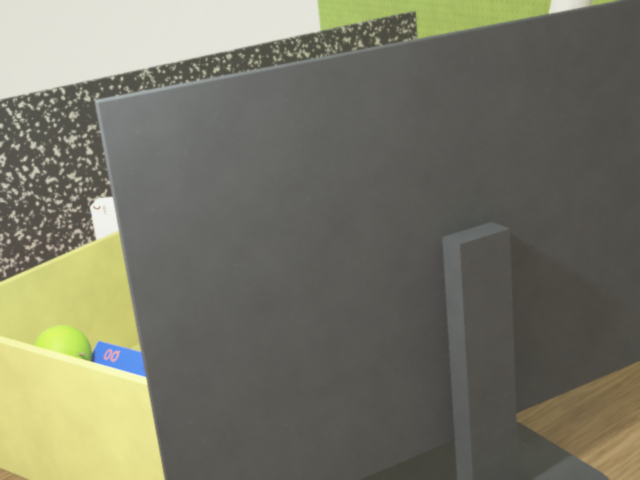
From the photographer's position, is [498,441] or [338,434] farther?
[498,441]

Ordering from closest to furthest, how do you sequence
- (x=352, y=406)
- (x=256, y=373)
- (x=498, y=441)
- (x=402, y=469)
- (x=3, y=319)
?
(x=256, y=373), (x=352, y=406), (x=498, y=441), (x=402, y=469), (x=3, y=319)

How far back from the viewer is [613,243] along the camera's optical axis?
3.078 ft

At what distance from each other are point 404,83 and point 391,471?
417 mm

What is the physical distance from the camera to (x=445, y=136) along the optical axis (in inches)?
31.58

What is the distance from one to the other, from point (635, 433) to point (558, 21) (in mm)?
454

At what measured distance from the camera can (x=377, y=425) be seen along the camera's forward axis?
84.5 cm

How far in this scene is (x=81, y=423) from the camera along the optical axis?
94.0cm

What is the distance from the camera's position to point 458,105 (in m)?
0.801

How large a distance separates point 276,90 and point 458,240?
0.216 m

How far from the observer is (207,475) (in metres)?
0.768

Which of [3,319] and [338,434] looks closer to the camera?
[338,434]

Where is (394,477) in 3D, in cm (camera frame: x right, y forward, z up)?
(7.6, 95.8, -24.2)

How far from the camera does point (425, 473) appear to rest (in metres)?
0.959

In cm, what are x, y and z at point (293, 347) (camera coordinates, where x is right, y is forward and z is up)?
(-2.2, 77.9, -8.9)

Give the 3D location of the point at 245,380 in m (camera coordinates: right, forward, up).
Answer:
(-0.060, 0.763, -0.114)

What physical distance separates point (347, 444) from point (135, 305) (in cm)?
24.8

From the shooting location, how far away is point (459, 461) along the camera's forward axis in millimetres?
897

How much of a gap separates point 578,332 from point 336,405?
0.925 feet

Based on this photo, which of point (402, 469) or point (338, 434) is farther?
point (402, 469)

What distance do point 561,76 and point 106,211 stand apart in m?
0.780

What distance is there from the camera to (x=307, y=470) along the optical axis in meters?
0.818

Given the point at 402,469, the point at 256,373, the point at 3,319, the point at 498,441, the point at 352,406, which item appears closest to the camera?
the point at 256,373
